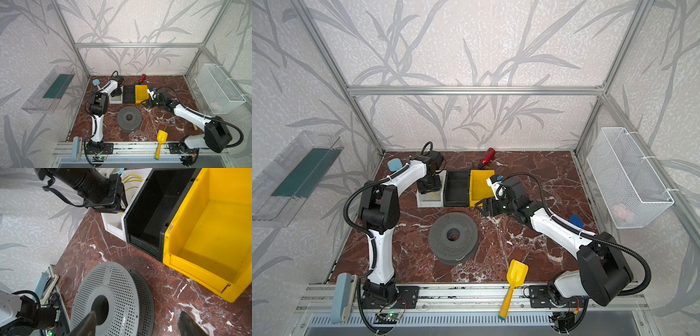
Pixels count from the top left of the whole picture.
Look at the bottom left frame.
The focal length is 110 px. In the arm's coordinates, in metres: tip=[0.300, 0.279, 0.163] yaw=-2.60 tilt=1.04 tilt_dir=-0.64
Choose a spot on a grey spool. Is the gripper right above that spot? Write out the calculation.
Grey spool: at (119, 290)
Spot straight below the gripper: (177, 312)
Gap right in the image ≈ -0.093 m
Gap up in the image ≈ 0.039 m
Image right, in the arm's axes = (cos(yaw), sin(yaw)) = (cos(-2.60), sin(-2.60)) = (-0.857, -0.516)
Image up, in the arm's axes = (-sin(yaw), cos(yaw)) = (0.516, -0.857)
Move = gap right · image right + gap up · image up = -0.093 · (-0.857, -0.516) + 0.039 · (0.516, -0.857) = (0.100, 0.015) m
New position = tip + move = (0.300, 0.279) + (0.100, 0.015) = (0.400, 0.294) m
Distance to move = √(0.100² + 0.015²) = 0.101 m
Lined up (within 0.02 m)? 0.101 ≥ 0.02, so no
